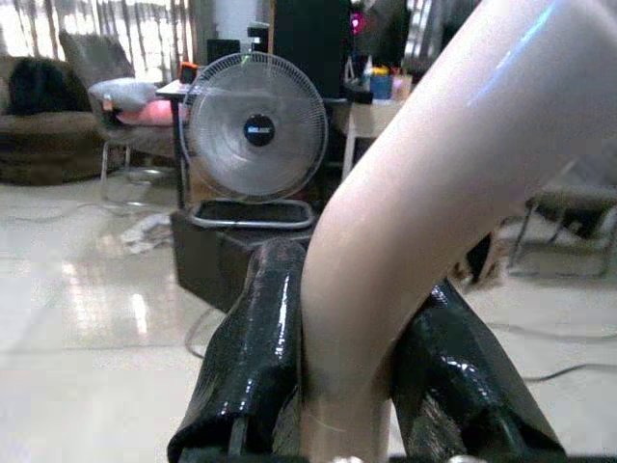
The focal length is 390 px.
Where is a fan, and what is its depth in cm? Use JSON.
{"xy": [254, 134], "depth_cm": 110.4}
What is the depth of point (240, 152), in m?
1.12
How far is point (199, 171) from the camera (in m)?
1.13
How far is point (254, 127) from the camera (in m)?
1.10
